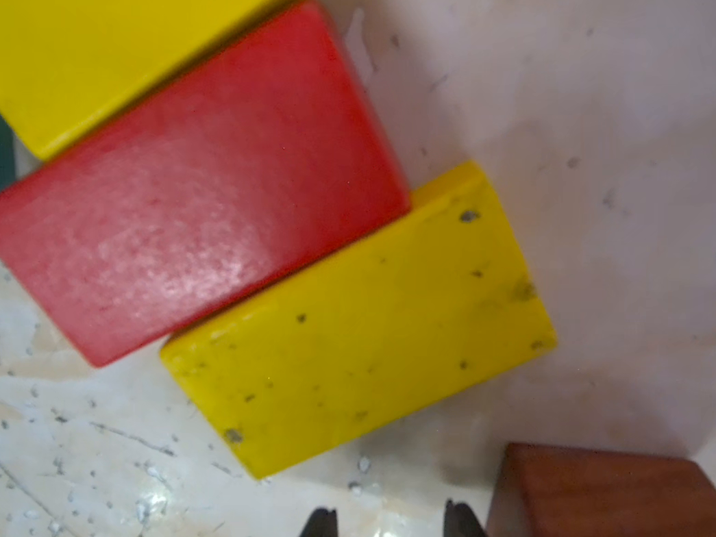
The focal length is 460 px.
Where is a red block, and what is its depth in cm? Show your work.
Position in the image: (242, 175)
Edges: (22, 284), (367, 101)
Size in pixels = sqrt((367 - 22)^2 + (284 - 101)^2) = 391 px
Physical size: about 6.2 cm
Distance from the camera = focal length * physical size / size in pixels = 460 * 6.2 / 391 = 7.3 cm
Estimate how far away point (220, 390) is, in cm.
8.3
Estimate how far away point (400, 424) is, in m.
0.104
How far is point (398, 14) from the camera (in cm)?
7.4
